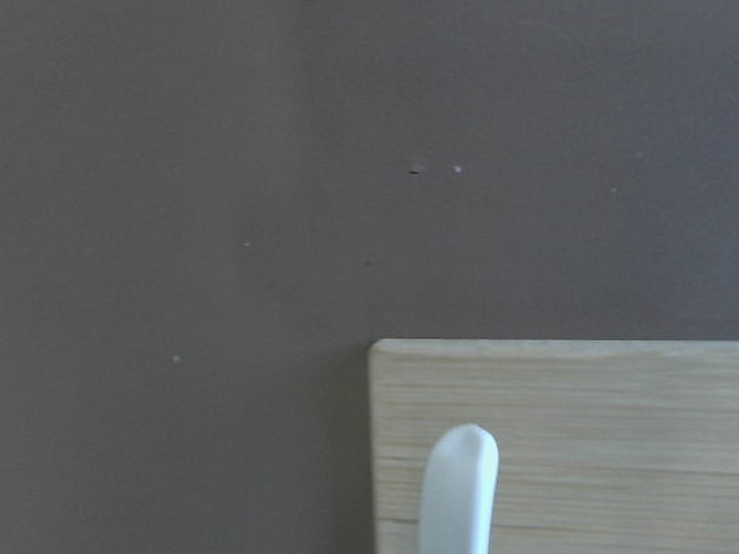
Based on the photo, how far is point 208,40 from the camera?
0.249 metres

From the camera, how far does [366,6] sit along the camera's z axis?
0.769ft

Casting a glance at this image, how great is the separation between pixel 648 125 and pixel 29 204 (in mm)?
249

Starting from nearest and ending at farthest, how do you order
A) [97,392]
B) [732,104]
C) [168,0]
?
[732,104], [168,0], [97,392]

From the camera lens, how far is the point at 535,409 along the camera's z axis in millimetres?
217

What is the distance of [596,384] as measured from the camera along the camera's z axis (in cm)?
21.2

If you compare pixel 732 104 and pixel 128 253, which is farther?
pixel 128 253

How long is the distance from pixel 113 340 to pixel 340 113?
5.30 inches

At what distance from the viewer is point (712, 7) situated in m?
0.209

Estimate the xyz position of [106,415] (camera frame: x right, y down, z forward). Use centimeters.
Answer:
(-11.2, 5.9, 27.3)

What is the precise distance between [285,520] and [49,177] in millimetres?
173

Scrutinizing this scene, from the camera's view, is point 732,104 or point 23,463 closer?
point 732,104

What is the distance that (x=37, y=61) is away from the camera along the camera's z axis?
0.265 metres

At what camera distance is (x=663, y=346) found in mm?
211

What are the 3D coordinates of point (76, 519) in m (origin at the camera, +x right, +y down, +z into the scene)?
(-0.128, 0.106, 0.280)

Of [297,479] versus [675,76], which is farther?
[297,479]

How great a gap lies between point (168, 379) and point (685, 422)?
198 mm

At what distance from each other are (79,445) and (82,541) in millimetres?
43

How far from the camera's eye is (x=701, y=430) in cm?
20.6

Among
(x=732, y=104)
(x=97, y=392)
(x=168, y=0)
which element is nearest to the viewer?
(x=732, y=104)

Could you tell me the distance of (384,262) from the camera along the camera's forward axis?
0.792ft

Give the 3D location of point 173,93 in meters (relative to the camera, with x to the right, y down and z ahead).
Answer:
(-0.078, -0.073, 0.254)

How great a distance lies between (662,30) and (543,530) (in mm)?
179
